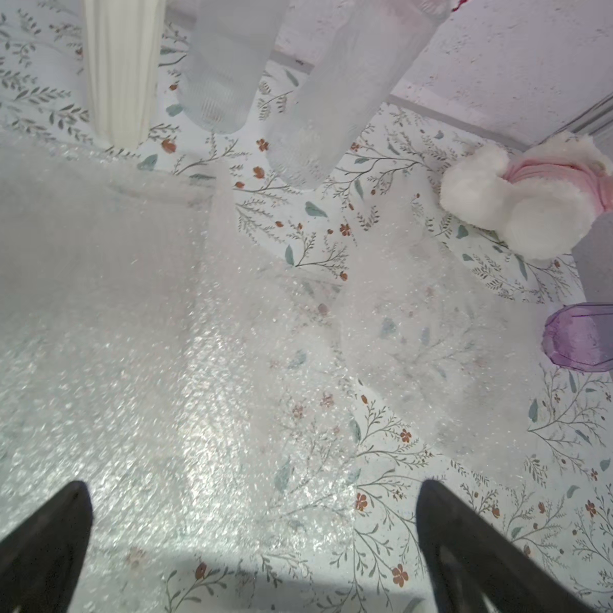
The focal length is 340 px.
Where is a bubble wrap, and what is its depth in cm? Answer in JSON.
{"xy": [441, 343], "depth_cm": 43.1}
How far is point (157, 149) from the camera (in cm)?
36.3
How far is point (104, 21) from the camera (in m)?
0.232
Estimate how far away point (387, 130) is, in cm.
51.0
